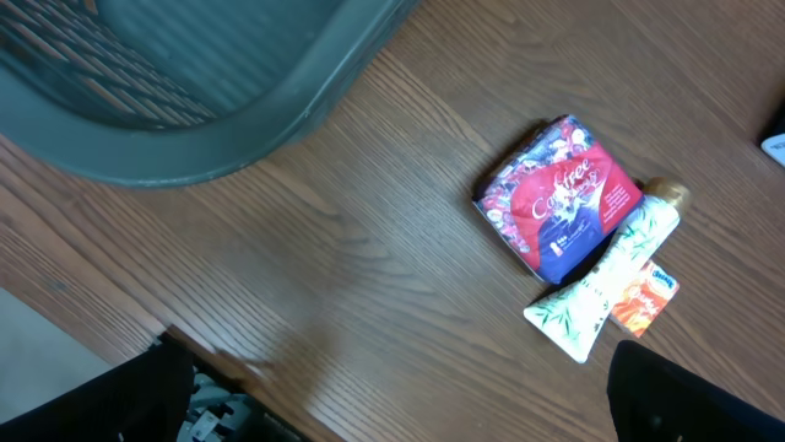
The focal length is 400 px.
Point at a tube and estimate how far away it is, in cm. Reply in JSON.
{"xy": [568, 314], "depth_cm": 40.3}
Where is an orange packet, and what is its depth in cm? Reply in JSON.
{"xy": [653, 289], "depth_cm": 42.5}
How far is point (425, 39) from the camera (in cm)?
41.7
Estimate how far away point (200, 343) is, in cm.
40.3
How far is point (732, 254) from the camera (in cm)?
47.1
